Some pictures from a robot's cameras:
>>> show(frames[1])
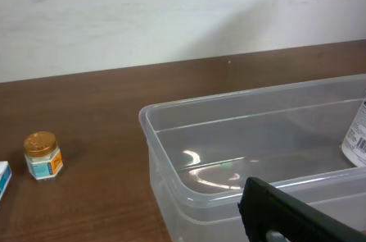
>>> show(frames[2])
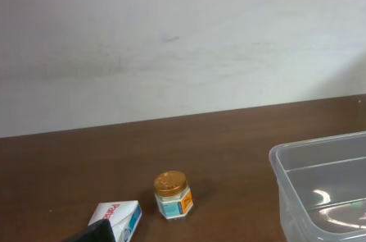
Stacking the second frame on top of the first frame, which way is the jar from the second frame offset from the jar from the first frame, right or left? right
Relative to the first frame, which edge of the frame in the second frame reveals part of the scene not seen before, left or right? left
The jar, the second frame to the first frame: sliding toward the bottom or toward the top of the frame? toward the top
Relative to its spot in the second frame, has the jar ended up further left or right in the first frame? left
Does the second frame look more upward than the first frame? yes
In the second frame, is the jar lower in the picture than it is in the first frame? yes
